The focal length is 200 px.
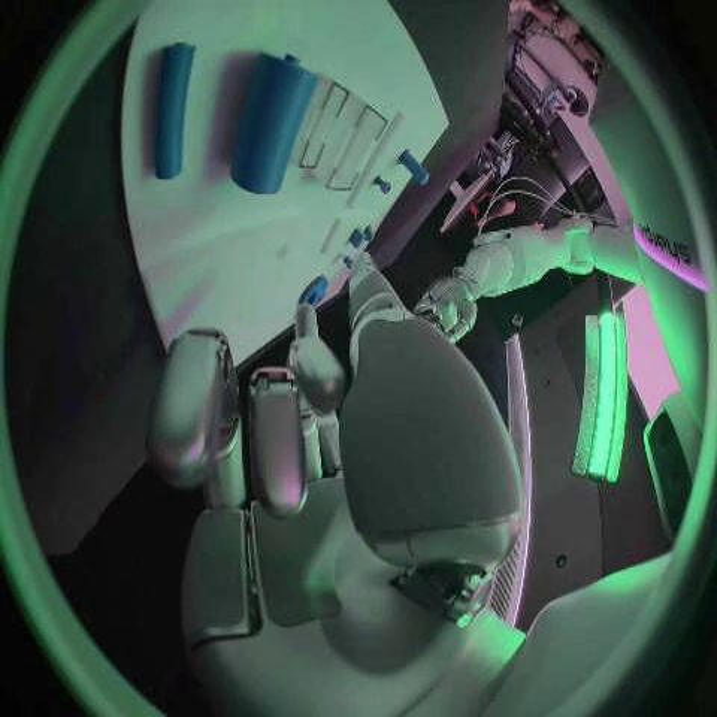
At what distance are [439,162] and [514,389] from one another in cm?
255.1

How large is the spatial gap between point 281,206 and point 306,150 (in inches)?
1.97

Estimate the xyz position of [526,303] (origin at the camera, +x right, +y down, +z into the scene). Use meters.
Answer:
(2.318, -0.573, 2.084)

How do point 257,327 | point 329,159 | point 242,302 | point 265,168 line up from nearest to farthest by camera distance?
point 265,168 → point 329,159 → point 242,302 → point 257,327

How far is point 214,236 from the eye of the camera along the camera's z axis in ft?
0.377

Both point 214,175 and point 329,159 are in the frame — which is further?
point 329,159

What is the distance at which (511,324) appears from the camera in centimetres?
239.1

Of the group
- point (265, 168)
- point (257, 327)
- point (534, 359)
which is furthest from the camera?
point (534, 359)

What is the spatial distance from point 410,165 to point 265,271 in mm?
208

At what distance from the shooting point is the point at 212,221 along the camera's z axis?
0.106 m

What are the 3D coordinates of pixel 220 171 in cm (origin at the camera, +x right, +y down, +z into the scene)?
(-8.1, -9.0, 8.4)

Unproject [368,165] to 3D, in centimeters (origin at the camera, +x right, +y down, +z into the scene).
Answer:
(1.5, -17.5, 18.8)

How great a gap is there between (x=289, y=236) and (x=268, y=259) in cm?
2.9

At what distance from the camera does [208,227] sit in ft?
0.345

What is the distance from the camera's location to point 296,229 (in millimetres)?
189

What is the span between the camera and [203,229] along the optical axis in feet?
0.339

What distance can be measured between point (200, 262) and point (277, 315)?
187 mm

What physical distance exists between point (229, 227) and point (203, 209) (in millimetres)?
28

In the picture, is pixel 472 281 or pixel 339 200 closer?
pixel 339 200

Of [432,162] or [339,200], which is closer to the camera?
[339,200]

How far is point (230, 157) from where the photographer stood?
0.083 metres

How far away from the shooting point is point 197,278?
0.126m

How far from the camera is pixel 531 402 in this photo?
66.07 inches
